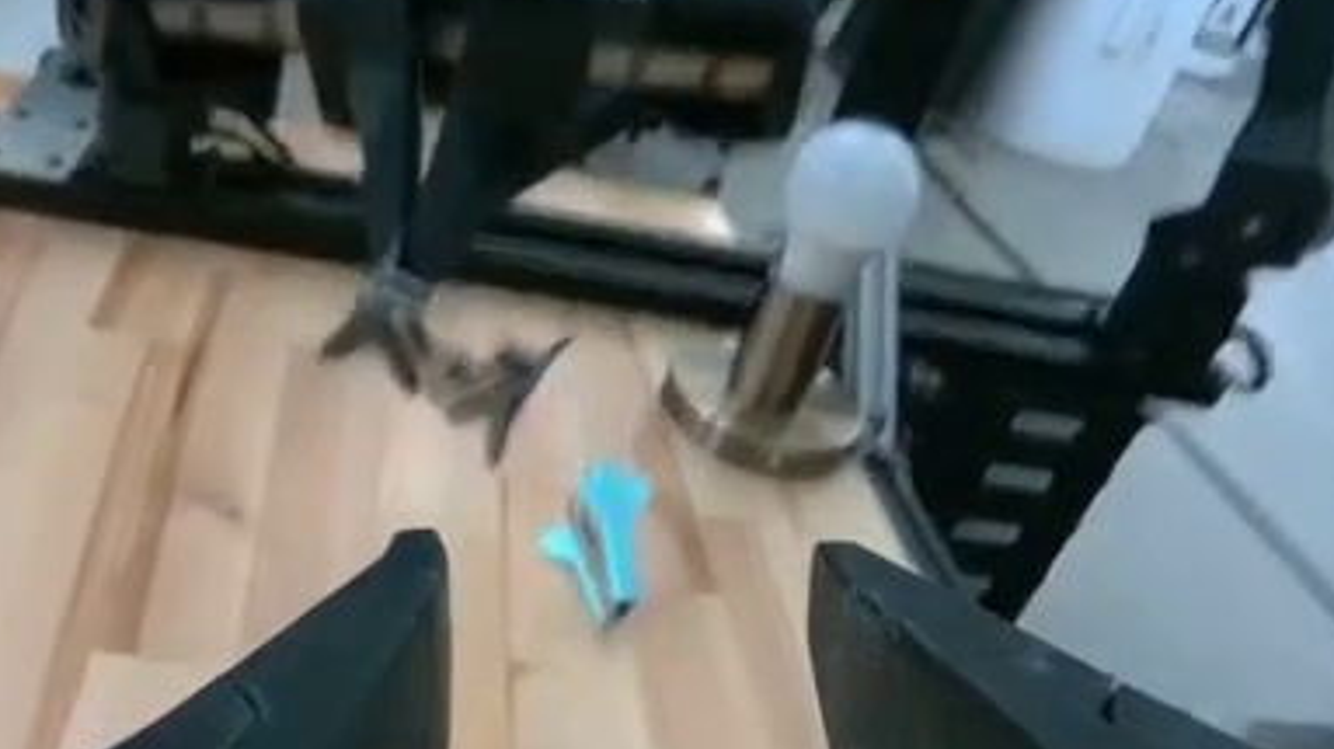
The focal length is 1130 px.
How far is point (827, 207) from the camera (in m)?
0.489
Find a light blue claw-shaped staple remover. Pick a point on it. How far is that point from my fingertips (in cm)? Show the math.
Where the fingertips would meet: at (637, 588), depth ≈ 11.0 cm
Light blue claw-shaped staple remover: at (586, 541), depth ≈ 44.2 cm
Forward = object depth - fingertip depth = 44.2 - 11.0 = 33.2 cm
Right of the fingertips ≈ 1.1 cm
Down from the fingertips ≈ 4.0 cm
Straight-line distance = sqrt(forward^2 + right^2 + down^2) = sqrt(33.2^2 + 1.1^2 + 4.0^2) = 33.5 cm
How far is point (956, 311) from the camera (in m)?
0.698
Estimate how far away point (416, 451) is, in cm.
47.9
